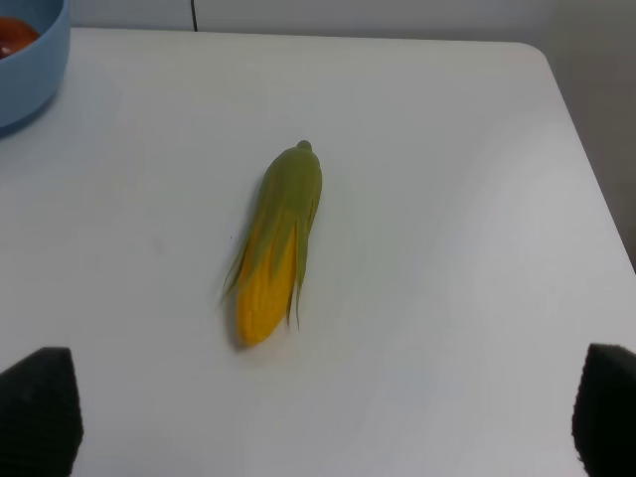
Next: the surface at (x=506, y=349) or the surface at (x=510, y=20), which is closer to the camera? The surface at (x=506, y=349)
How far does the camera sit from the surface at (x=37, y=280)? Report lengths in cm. 45.6 cm
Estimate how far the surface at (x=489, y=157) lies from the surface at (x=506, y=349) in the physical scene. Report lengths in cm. 20.4 cm
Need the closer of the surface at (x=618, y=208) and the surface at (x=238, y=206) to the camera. The surface at (x=238, y=206)
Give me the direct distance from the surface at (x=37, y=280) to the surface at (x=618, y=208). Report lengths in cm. 85.7 cm
